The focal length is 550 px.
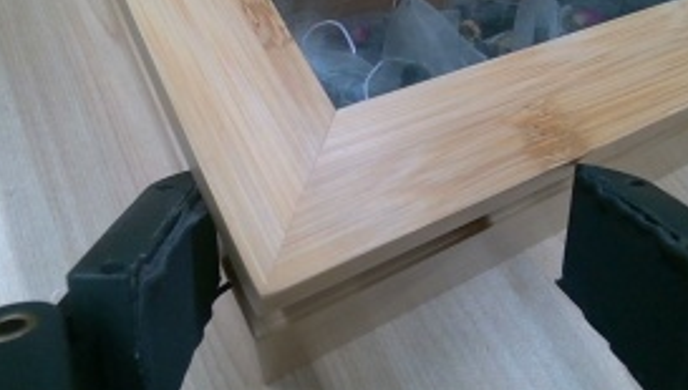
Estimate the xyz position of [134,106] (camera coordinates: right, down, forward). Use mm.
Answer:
(-77, -33, 199)

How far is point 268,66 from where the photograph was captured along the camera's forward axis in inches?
3.53

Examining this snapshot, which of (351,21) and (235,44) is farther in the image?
(351,21)

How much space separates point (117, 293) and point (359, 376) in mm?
118

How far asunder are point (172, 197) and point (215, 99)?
0.055 ft

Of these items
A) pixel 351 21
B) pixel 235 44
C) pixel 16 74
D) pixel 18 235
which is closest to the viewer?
pixel 235 44

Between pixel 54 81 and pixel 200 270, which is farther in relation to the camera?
pixel 54 81

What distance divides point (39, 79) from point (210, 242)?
0.505 ft

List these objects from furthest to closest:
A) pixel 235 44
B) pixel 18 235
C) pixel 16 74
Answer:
1. pixel 16 74
2. pixel 18 235
3. pixel 235 44

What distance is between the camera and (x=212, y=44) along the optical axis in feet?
0.30

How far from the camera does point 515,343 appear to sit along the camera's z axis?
0.18 meters

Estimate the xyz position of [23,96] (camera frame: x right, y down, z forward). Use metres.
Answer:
(-0.116, -0.036, 0.196)

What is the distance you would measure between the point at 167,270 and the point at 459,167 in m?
0.05

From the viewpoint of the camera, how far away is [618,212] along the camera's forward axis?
0.266ft

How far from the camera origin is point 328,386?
0.553 ft

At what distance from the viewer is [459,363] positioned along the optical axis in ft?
0.58

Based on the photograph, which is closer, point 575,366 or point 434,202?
point 434,202

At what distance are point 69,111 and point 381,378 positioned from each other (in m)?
0.14

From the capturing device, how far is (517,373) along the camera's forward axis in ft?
0.58

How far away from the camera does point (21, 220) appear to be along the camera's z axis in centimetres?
17.8

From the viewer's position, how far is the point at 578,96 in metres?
0.10

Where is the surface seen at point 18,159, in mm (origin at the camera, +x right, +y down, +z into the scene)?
(-111, -12, 186)
